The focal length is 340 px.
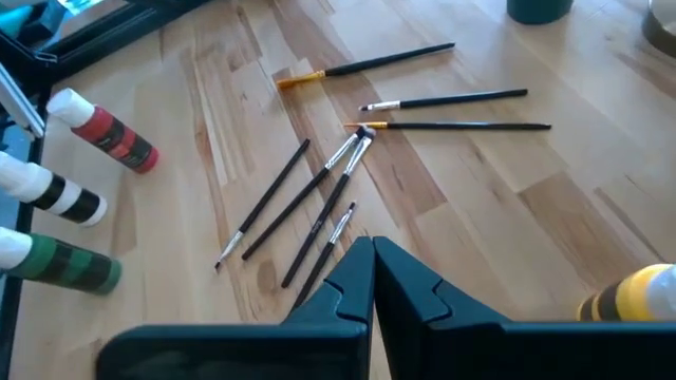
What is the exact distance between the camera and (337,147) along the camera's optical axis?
311mm

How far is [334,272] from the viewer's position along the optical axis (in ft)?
0.253

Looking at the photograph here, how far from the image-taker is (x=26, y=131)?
45.3 cm

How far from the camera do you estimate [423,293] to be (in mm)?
67

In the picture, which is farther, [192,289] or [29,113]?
[29,113]

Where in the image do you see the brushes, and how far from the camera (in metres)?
(332, 241), 0.265 metres

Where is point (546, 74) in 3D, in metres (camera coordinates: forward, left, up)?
(0.286, -0.170, 0.097)

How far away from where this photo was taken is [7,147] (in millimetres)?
466

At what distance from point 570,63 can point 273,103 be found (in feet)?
0.908

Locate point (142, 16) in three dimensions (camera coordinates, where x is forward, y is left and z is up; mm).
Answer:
(497, 298, 255)

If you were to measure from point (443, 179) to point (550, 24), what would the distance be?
0.607 feet

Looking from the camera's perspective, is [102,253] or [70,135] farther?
[70,135]

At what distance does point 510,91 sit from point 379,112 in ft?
0.367

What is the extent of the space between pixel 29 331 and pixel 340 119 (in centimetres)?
34.7

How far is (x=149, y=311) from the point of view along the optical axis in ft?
0.938

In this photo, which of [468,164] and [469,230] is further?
[468,164]

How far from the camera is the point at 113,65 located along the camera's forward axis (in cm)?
49.0

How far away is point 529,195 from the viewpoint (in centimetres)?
24.4
